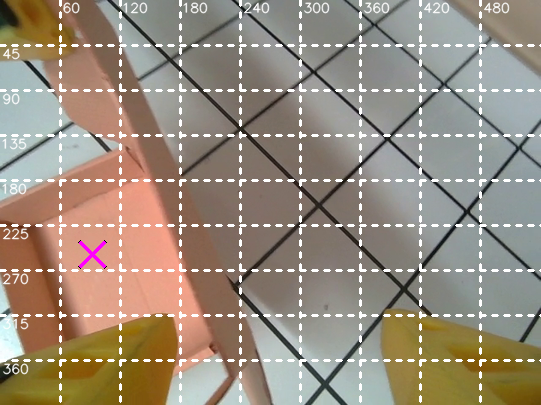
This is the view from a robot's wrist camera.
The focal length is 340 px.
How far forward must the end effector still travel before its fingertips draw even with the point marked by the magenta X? 144 millimeters
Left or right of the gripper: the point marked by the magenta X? Left
